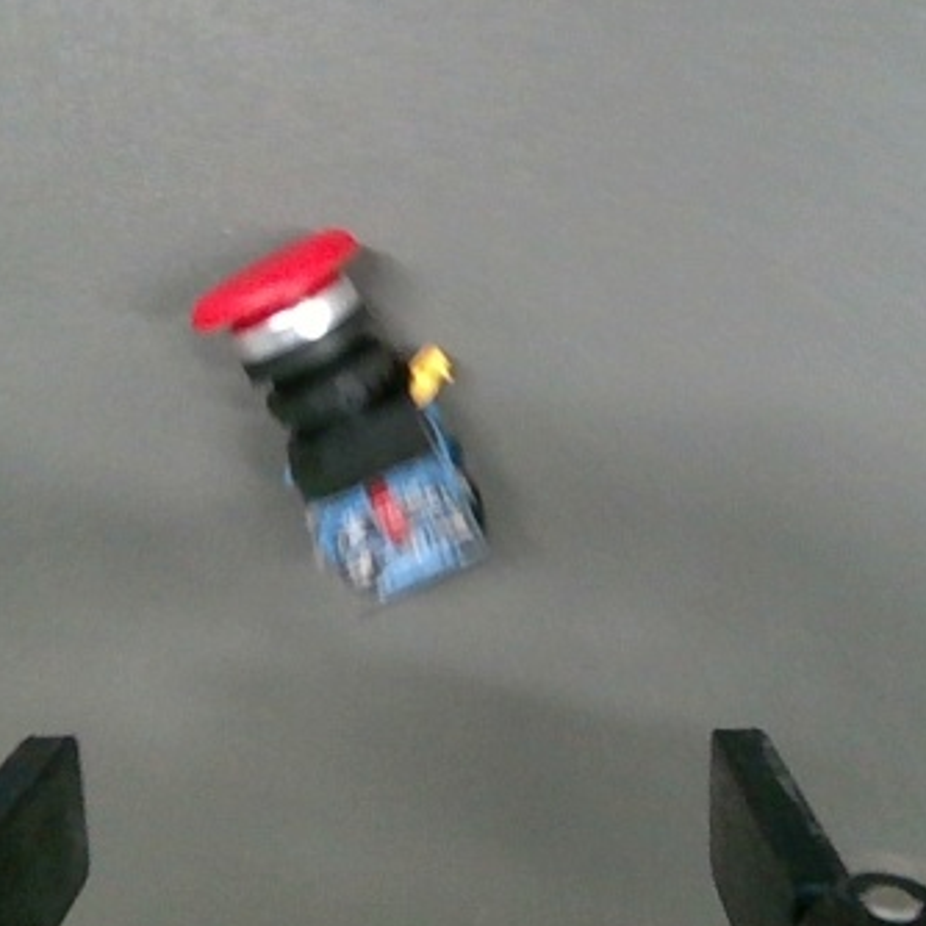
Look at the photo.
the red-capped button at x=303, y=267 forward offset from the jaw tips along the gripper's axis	6.5 cm
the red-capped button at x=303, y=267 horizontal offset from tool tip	2.4 cm left
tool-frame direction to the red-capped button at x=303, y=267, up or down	up
